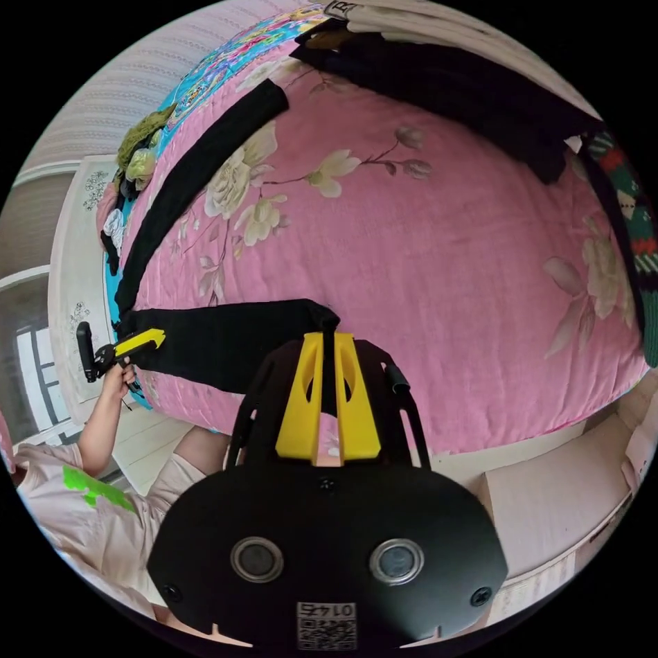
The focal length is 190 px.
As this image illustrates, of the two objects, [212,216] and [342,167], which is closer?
[342,167]

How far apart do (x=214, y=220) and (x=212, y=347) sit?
23.4cm

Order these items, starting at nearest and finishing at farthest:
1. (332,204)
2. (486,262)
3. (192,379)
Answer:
(486,262) → (332,204) → (192,379)

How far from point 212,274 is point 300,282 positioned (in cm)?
18.8

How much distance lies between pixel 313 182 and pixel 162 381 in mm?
719

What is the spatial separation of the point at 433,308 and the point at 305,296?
14.0 cm

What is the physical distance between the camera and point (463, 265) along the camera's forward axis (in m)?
0.15

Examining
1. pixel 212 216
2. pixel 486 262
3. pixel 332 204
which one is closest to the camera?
pixel 486 262

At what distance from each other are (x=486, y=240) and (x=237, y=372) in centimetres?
37.8

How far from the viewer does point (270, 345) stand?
0.26 m

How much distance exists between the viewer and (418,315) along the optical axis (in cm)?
17.8

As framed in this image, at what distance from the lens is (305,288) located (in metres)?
0.22

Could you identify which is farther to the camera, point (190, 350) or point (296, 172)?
point (190, 350)

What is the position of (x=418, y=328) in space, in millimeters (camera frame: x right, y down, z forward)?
(88, -1, 180)

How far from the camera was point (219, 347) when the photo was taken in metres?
0.31

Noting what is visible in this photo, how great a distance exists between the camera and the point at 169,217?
13.41 inches

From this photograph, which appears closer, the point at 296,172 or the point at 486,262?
the point at 486,262

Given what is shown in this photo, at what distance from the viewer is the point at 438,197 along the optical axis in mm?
149

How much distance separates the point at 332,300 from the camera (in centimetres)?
21.2

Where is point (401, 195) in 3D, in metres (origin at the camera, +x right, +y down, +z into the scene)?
(0.073, -0.134, 0.163)

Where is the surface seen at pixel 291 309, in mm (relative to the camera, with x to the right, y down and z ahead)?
(-45, -24, 232)

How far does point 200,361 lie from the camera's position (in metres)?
0.34

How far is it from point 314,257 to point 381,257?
0.248 feet
